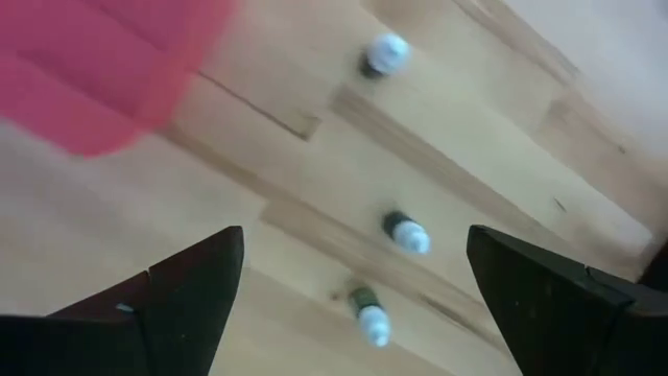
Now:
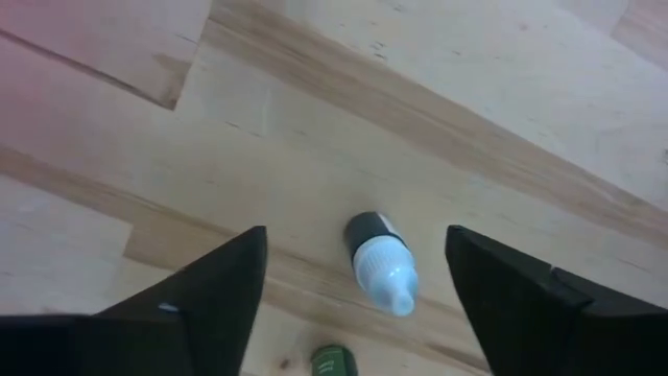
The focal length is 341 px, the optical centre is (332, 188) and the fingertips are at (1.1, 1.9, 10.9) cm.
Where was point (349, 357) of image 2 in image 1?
[374, 297]
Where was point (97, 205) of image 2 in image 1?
[252, 186]
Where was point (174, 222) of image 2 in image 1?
[292, 203]
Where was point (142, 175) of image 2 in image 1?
[281, 174]
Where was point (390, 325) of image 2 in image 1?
[399, 279]
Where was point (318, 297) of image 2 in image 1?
[360, 256]
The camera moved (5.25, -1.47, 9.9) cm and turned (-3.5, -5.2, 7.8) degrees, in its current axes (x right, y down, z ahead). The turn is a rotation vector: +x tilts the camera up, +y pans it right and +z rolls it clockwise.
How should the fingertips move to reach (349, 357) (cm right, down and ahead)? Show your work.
Match in image 1: (374, 297)
Lens distortion: small
Corrected for the turn = (374, 297) rotated by (3.5, 5.2, -7.8) degrees = (418, 267)
Disparity in y = 267 − 357 = -90 px
Pixels from centre = 267 − 188 = 79 px
Depth = (focal length × move down − pixels from centre × move ahead) ÷ disparity = (341 × (-1.47) − 79 × 9.9) ÷ (-90) = (-501.27 − 782.1) ÷ (-90) = -1283.37 ÷ (-90) = 14.3 cm
Right of the camera = (x − centre x) × depth ÷ focal length = (349 − 332) × 14.3 ÷ 341 = 0.7 cm
Down from the camera = (y − centre y) × depth ÷ focal length = (357 − 188) × 14.3 ÷ 341 = 7.1 cm
From the fingertips = (right, down, depth) − fingertips = (0.7, 7.1, 14.3) − (1.1, 1.9, 10.9) = (-0.4, 5.2, 3.4) cm
Between the fingers? no
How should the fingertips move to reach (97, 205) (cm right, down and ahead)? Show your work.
Match in image 1: (252, 186)
Lens distortion: small
Corrected for the turn = (252, 186) rotated by (3.5, 5.2, -7.8) degrees = (283, 174)
Disparity in x = 283 − 97 = 186 px
Pixels from centre = 283 − 332 = -49 px
Depth = (focal length × move right − pixels from centre × move ahead) ÷ disparity = (341 × 5.25 − (-49) × 9.9) ÷ 186 = (1790.25 − (-485.1)) ÷ 186 = 2275.35 ÷ 186 = 12.2 cm
Right of the camera = (x − centre x) × depth ÷ focal length = (97 − 332) × 12.2 ÷ 341 = -8.4 cm
Down from the camera = (y − centre y) × depth ÷ focal length = (205 − 188) × 12.2 ÷ 341 = 0.6 cm
From the fingertips = (right, down, depth) − fingertips = (-8.4, 0.6, 12.2) − (1.1, 1.9, 10.9) = (-9.5, -1.3, 1.3) cm
Between the fingers? no
